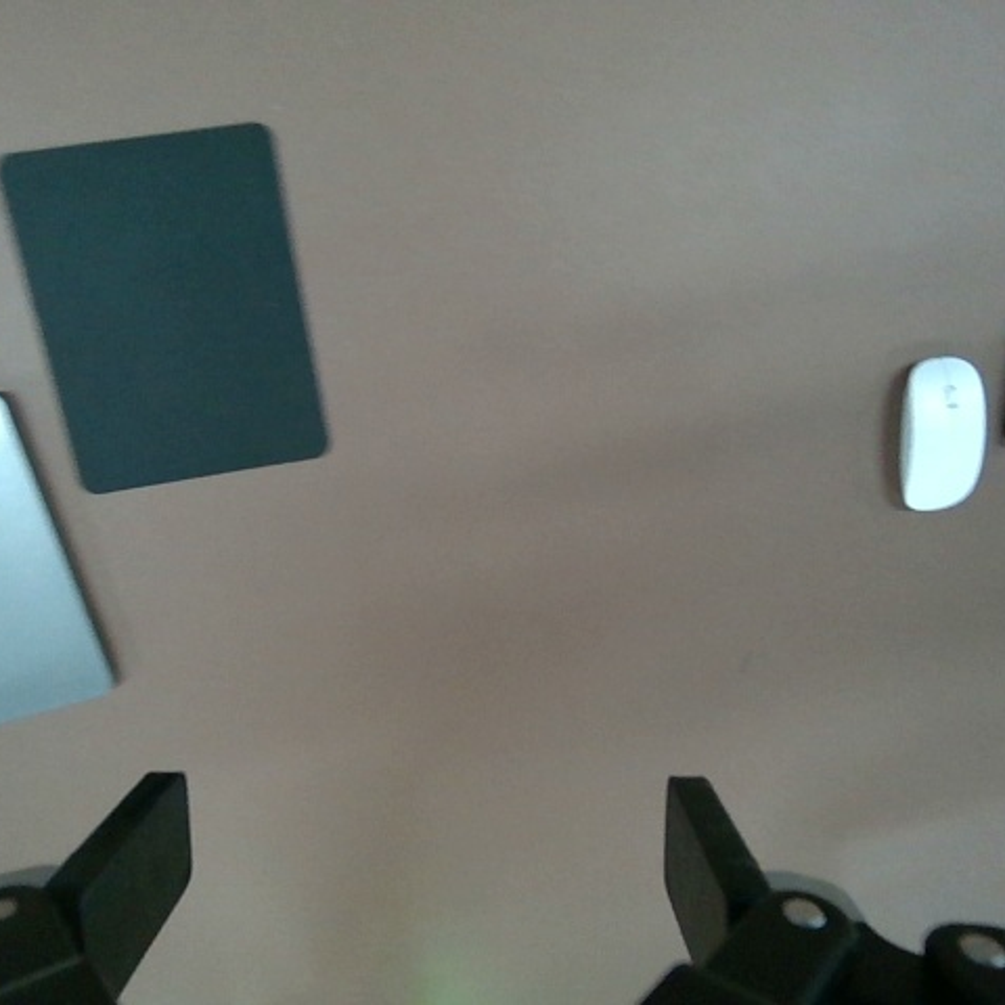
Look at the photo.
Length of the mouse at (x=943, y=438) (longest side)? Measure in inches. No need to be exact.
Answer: I'd say 4 inches.
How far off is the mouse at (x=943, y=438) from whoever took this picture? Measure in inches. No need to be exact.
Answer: The depth is 23 inches.
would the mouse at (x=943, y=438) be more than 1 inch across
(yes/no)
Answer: yes
